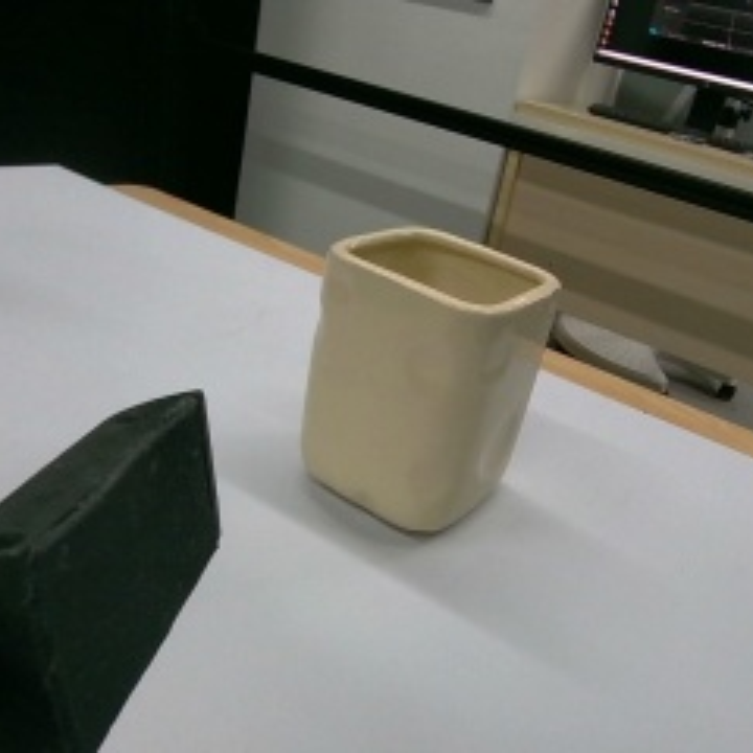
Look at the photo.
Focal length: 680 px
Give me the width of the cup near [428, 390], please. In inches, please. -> roughly 3.6 inches
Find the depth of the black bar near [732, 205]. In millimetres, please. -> roughly 1040 millimetres
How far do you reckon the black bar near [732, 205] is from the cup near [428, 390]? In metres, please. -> roughly 0.936 metres
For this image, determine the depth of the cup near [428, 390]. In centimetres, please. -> roughly 25.2 centimetres
